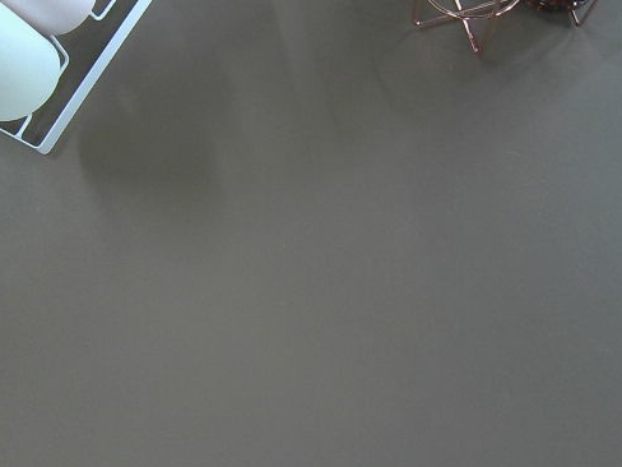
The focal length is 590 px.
Point [606, 274] has a depth from the camera of 0.450 m.
The distance of point [614, 144] from point [606, 274] is about 0.107 m.
As far as I can tell, point [4, 68] is 0.402 m from the camera.
The distance of point [428, 47] from point [484, 361] is about 0.266 m.
Point [569, 272] lies at roughly 0.453 m from the camera.
Point [93, 206] and point [4, 68] are 0.136 m apart.
